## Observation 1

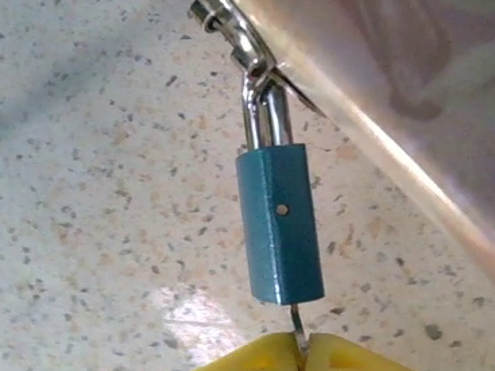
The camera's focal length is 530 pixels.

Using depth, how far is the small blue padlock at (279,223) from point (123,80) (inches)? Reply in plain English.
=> Somewhere around 4.4 in.
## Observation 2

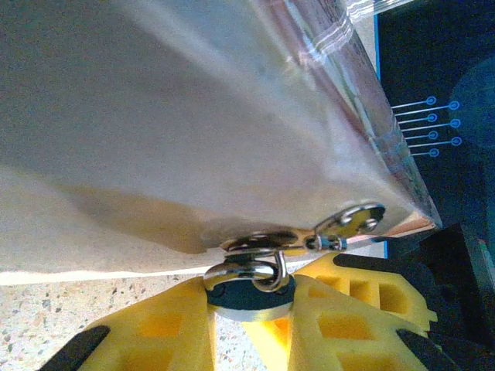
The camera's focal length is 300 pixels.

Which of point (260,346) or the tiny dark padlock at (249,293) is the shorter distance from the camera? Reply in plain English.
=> The tiny dark padlock at (249,293), I think.
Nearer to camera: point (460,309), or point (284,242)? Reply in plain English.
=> Point (284,242) is nearer the lens.
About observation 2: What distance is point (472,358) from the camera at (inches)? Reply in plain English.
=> 4.0 in from the camera.
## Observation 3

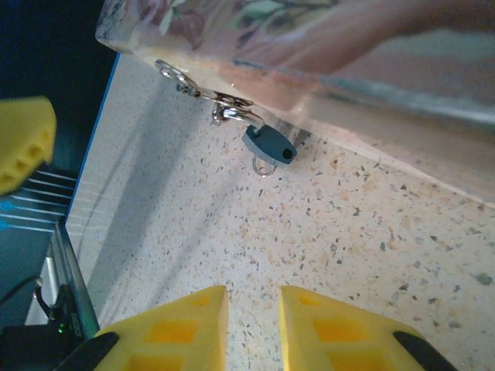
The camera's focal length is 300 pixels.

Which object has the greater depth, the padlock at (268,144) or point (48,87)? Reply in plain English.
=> Point (48,87) is further.
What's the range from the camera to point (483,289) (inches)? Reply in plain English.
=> Approximately 3.4 in.
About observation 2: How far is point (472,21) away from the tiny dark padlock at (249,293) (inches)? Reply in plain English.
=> That's roughly 30.2 in.
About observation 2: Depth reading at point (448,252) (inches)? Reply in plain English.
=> Depth: 5.2 in.
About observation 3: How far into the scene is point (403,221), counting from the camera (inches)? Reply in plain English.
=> That's 4.2 in.
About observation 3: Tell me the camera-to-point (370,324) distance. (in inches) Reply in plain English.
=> 2.6 in or so.
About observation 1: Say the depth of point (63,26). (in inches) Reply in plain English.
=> Roughly 7.6 in from the viewpoint.
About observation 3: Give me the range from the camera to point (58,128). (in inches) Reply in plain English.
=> Looks like 22.0 in.
